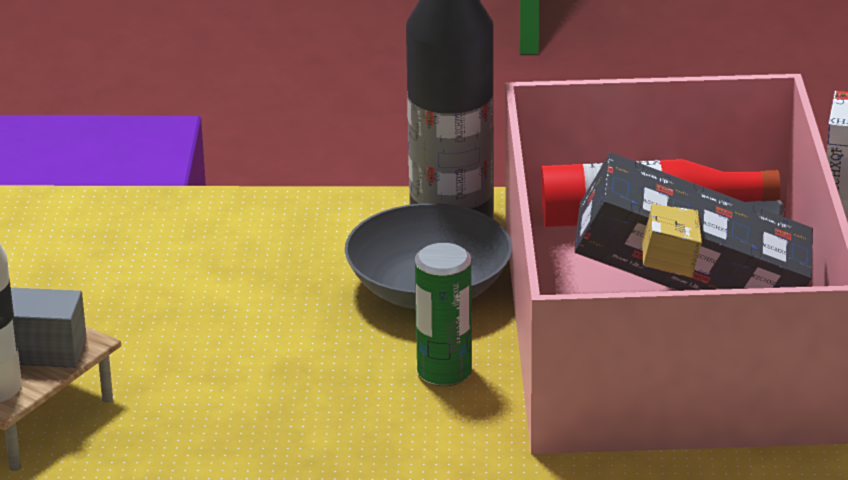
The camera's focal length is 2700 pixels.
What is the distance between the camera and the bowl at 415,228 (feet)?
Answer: The camera is separated from the bowl at 415,228 by 9.1 feet.
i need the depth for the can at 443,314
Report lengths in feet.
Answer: The distance between the lens and the can at 443,314 is 8.3 feet.
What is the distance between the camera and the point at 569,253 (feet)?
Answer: Measured from the camera, the point at 569,253 is 9.1 feet away.
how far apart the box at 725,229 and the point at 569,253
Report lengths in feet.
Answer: Measured point to point, the box at 725,229 and the point at 569,253 are 0.9 feet apart.
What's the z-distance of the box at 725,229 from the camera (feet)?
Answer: In this image, the depth of the box at 725,229 is roughly 8.3 feet.
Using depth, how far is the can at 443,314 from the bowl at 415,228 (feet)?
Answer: The distance of the can at 443,314 from the bowl at 415,228 is about 0.8 feet.
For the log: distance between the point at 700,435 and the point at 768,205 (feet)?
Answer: The direct distance between the point at 700,435 and the point at 768,205 works out to 1.0 feet.
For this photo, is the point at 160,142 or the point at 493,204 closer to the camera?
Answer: When the point at 160,142 and the point at 493,204 are compared by distance to the camera, the closer is the point at 493,204.
